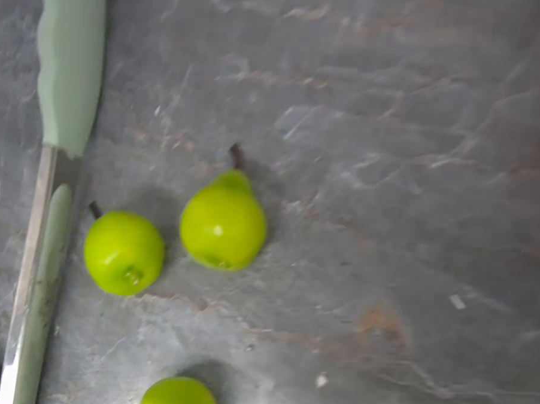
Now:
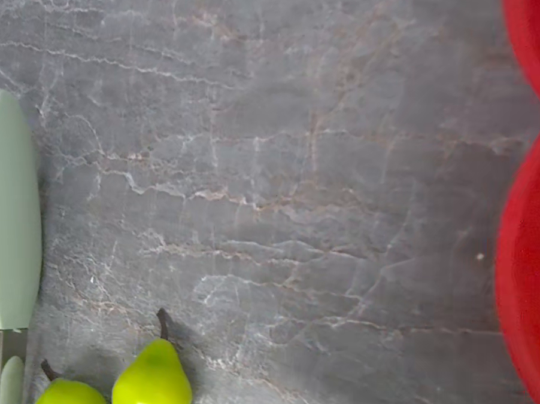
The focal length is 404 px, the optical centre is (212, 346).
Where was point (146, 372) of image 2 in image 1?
[224, 193]
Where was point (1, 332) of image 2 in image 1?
[55, 152]
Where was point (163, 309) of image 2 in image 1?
[237, 144]
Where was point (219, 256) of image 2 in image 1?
[309, 85]
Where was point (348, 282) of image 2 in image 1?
[457, 117]
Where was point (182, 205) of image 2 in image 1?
[272, 25]
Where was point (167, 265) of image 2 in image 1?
[247, 95]
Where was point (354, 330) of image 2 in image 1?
[455, 170]
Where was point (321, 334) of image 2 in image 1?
[417, 175]
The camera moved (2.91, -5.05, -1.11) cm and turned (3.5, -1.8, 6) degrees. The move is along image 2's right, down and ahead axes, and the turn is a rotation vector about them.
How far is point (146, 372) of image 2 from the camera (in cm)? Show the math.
Match in image 1: (224, 193)
Lens distortion: small, but non-square pixels can throw off triangulation
Depth by eye ~ 15.4 cm
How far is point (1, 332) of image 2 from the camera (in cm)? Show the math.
Match in image 1: (55, 152)
Lens distortion: small, but non-square pixels can throw off triangulation
Depth by eye ~ 17.9 cm
